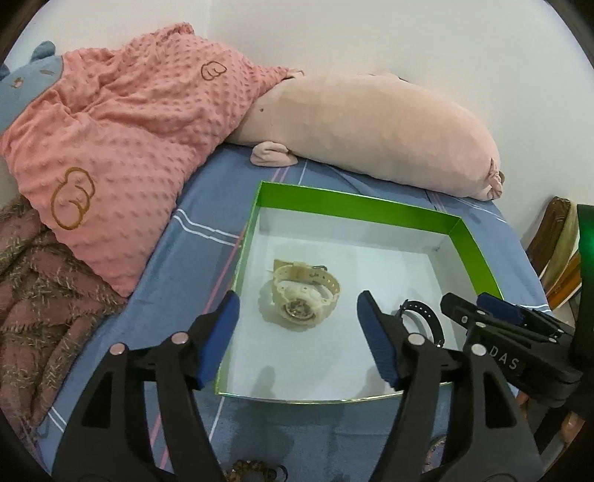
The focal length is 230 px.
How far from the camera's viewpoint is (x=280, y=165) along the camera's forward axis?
0.406 meters

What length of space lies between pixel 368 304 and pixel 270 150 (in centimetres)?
34.8

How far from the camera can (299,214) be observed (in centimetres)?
26.5

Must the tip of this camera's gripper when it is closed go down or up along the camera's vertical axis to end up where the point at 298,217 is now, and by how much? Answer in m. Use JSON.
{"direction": "up", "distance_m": 0.056}

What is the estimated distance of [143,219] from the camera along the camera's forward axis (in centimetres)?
20.4

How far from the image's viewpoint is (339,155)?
1.290 ft

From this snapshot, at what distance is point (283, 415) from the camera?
0.472 ft

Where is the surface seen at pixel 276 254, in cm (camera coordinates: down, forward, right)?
(2.2, 26.2, -2.4)

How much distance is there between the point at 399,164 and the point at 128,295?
457 mm

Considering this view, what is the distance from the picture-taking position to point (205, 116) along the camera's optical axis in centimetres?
31.0

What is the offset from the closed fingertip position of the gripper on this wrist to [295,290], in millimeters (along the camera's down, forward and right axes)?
(11, 57, -1)

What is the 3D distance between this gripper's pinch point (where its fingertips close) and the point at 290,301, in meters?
0.060

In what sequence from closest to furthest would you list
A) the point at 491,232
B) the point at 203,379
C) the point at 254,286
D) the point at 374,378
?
the point at 203,379 → the point at 374,378 → the point at 254,286 → the point at 491,232

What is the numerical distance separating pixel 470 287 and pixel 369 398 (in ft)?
0.708

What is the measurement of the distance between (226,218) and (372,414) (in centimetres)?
28.3

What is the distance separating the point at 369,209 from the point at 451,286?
0.163 meters

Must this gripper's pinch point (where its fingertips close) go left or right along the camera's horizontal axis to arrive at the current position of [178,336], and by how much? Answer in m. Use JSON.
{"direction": "left", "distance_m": 0.042}

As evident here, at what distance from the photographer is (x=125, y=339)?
0.513ft

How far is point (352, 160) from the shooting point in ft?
1.294

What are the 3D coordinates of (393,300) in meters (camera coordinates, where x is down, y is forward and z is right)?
(0.074, 0.240, 0.111)

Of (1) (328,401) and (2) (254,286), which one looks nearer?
(1) (328,401)

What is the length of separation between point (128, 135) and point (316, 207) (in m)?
0.255

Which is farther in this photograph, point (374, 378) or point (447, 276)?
point (447, 276)

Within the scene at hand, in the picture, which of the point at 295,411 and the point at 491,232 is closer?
the point at 295,411

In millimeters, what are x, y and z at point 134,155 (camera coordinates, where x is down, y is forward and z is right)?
(-97, 211, -195)

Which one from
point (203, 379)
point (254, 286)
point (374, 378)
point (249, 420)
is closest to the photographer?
point (203, 379)

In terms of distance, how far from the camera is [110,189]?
0.167 meters
